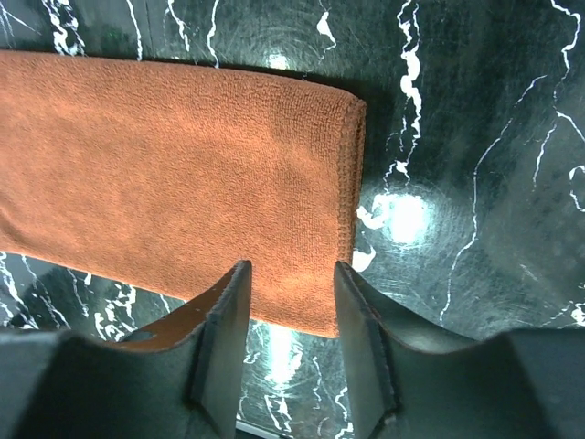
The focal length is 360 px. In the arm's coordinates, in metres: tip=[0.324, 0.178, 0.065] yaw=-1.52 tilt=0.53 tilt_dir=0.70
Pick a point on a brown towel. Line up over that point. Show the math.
Brown towel: pixel (151, 174)
Going straight down, the gripper lands at: (319, 227)
Offset right in the picture ≈ -0.099 m
Offset up in the picture ≈ 0.019 m
Picture right, in the arm's axes = (cos(yaw), sin(yaw)) = (cos(-1.52), sin(-1.52)) = (0.051, -0.999)
Picture up, in the arm's axes = (-sin(yaw), cos(yaw)) = (0.999, 0.051)
Move = offset right × picture right + offset up × picture up = -0.099 × (0.051, -0.999) + 0.019 × (0.999, 0.051) = (0.014, 0.100) m
New position = tip + move = (0.324, 0.178) + (0.014, 0.100) = (0.338, 0.278) m
Distance to move = √(0.014² + 0.100²) = 0.101 m
Lined up to begin with (within 0.02 m)? 0.101 ≥ 0.02, so no
